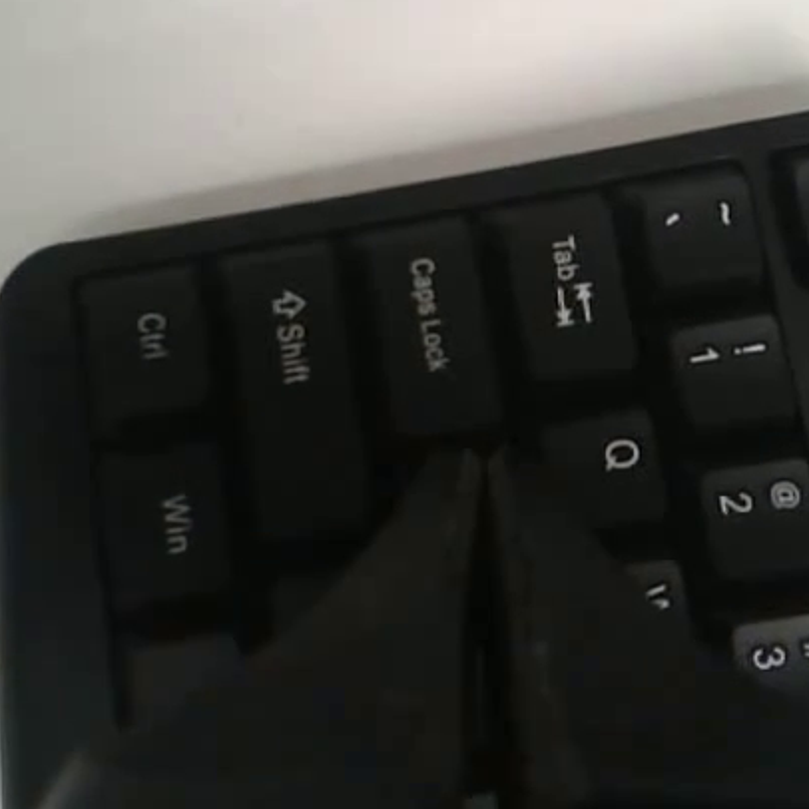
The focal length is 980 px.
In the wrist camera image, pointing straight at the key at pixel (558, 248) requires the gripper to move up.
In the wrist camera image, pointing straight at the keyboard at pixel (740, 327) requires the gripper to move up.
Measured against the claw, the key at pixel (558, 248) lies right.
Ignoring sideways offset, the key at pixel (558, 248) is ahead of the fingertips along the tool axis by 2.5 cm.
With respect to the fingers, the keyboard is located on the right.
